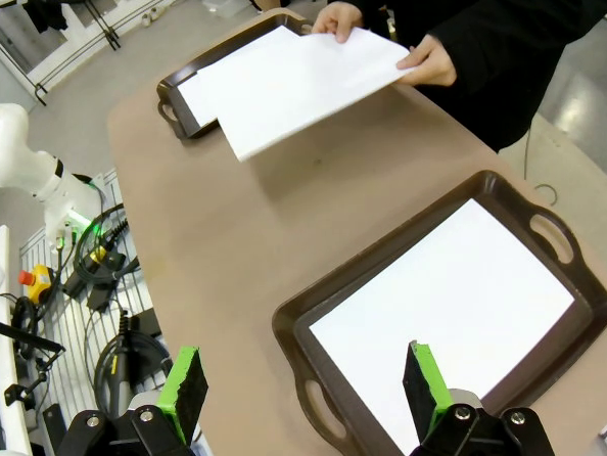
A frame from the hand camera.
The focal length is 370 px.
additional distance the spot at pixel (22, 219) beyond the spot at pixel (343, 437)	179.2 cm
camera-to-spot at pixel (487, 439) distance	7.9 cm
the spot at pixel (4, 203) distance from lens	239.6 cm
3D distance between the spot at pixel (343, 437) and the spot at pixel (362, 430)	2.3 cm
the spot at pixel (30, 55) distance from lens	279.8 cm
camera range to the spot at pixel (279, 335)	45.9 cm
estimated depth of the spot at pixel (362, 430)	39.3 cm
